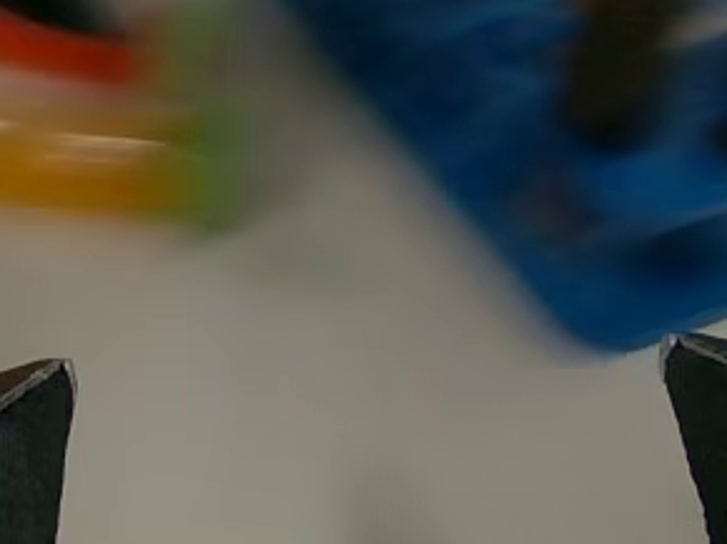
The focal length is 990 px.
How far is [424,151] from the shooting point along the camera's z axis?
11.42 inches

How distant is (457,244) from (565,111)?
45mm

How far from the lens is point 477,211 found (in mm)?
273

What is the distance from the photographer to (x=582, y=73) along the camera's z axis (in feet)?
0.79

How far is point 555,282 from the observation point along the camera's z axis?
0.831ft

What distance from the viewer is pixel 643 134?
0.24 m

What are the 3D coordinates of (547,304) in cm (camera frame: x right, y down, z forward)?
(4.6, 0.8, 25.2)

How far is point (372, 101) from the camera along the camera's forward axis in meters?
0.31

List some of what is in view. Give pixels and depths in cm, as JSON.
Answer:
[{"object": "rack", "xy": [693, 184], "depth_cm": 24.4}]

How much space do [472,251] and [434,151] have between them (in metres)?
0.04

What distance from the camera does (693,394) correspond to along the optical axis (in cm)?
10.0

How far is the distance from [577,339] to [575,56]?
2.64 inches

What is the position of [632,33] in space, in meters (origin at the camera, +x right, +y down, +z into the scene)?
(0.059, -0.052, 0.227)

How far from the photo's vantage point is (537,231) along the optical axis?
259mm

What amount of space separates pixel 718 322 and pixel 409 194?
8.8cm
